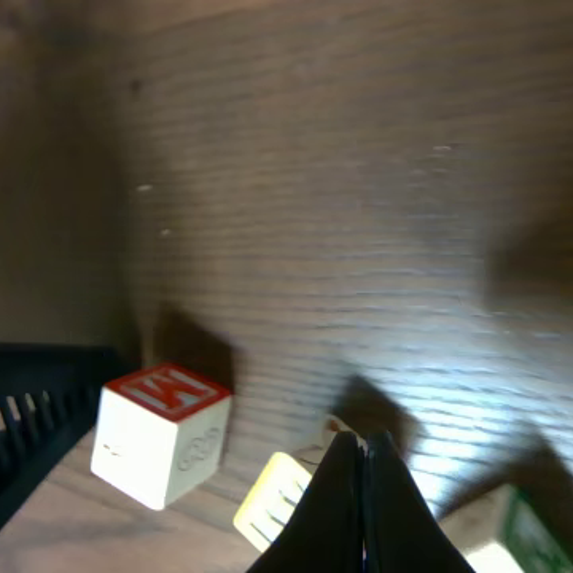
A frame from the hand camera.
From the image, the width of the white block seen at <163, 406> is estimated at 0.039 m.
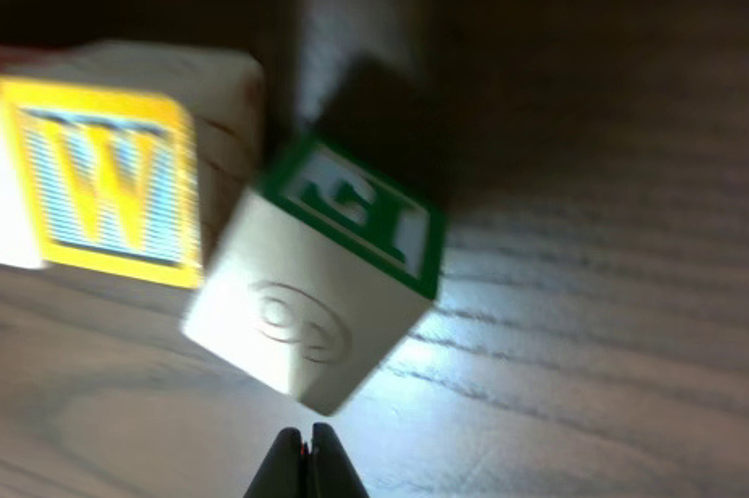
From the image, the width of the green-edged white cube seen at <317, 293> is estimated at 0.029 m.
